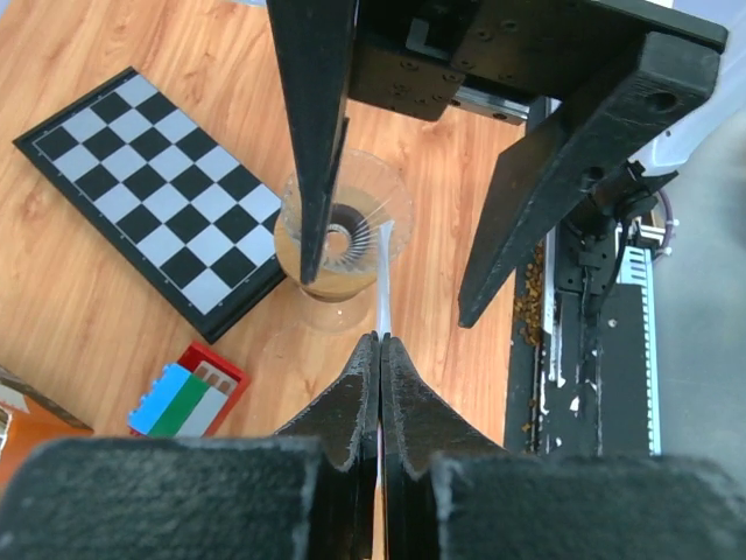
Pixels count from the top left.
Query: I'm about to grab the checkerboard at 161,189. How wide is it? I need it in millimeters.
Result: approx. 155 mm
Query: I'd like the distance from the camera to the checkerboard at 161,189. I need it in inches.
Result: approx. 21.3 in
